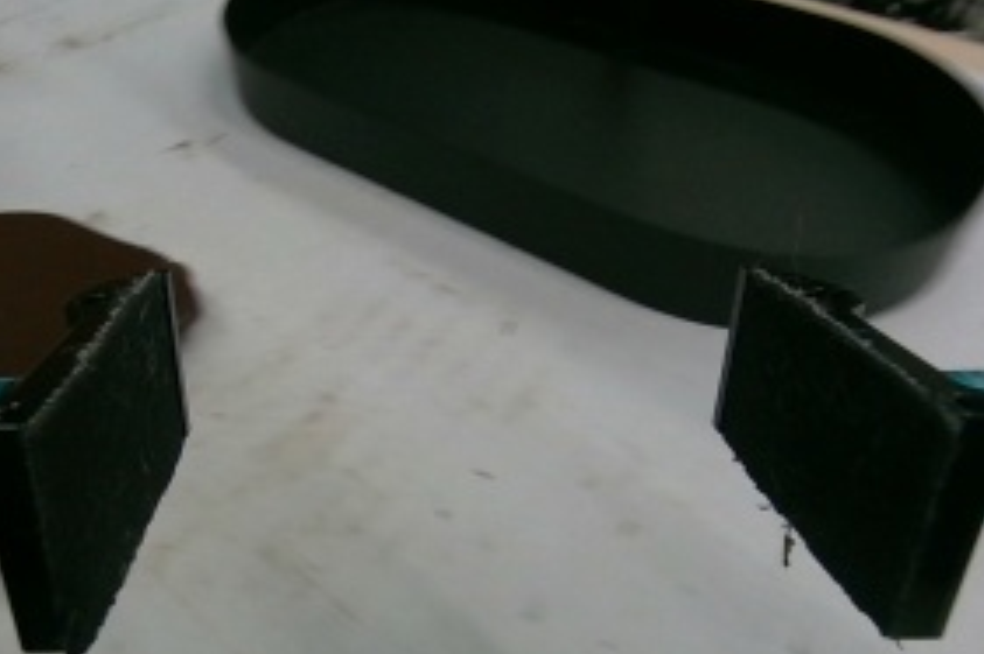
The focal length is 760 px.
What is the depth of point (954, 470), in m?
0.071
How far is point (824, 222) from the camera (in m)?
0.253
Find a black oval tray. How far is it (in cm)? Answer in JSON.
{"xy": [674, 131], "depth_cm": 29.4}
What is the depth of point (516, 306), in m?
0.234
